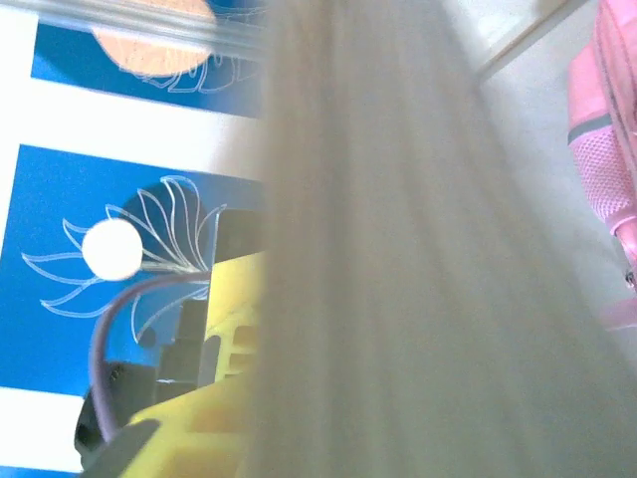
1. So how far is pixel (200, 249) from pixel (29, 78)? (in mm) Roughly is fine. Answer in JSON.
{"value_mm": 404}
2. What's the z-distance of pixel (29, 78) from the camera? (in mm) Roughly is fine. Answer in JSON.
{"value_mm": 647}
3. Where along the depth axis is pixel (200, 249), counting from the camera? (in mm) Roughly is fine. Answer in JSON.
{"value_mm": 669}
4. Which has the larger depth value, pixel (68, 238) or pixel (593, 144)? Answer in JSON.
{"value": "pixel (68, 238)"}
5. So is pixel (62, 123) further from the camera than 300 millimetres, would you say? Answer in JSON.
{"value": true}
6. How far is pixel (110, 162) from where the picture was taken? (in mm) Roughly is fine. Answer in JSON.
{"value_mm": 658}
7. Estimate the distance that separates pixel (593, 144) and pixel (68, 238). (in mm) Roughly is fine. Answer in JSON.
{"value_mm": 719}
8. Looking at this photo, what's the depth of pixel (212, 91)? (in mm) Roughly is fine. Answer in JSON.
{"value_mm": 680}
